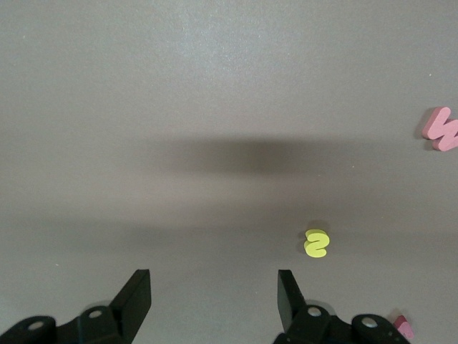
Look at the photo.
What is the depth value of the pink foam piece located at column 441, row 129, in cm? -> 21.2
